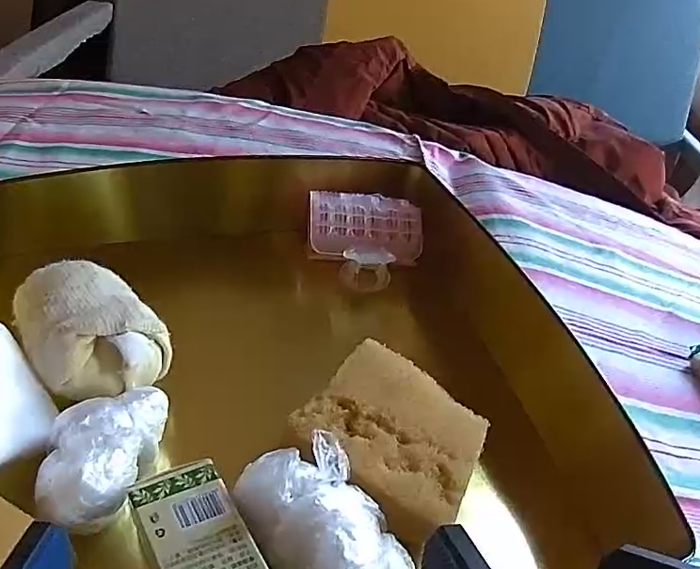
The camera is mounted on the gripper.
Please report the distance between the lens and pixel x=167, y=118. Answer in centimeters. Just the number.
47

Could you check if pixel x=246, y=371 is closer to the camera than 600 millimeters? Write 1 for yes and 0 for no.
1

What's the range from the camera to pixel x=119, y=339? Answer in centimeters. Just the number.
21

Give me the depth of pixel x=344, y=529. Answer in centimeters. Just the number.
16

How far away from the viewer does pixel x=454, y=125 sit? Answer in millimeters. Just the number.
612

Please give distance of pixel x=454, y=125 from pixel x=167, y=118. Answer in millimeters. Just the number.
307

